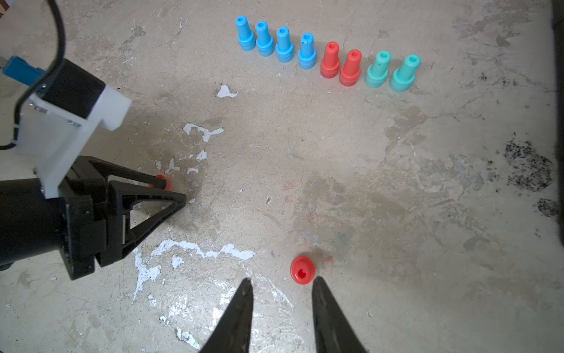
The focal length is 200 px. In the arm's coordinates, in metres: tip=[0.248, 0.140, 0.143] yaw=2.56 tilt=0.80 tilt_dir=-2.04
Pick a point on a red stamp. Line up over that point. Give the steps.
Red stamp: pixel (301, 270)
Going straight down, the gripper lands at: (293, 269)
Error right in the image ~ 0.008 m
Error up in the image ~ -0.001 m
Image right, in the arm's axes = (cos(yaw), sin(yaw)) = (cos(2.56), sin(2.56)) = (-0.836, 0.549)
Image up, in the arm's axes = (-sin(yaw), cos(yaw)) = (-0.549, -0.836)
Move = error right * image right + error up * image up = 0.008 * (-0.836, 0.549) + (-0.001) * (-0.549, -0.836) = (-0.006, 0.005) m
Goal = tip + move = (0.248, 0.140) + (-0.006, 0.005) = (0.242, 0.145) m
Length of the move = sqrt((-0.006)**2 + 0.005**2) = 0.008 m
Already lined up (within 0.02 m)? 0.008 < 0.02, so yes
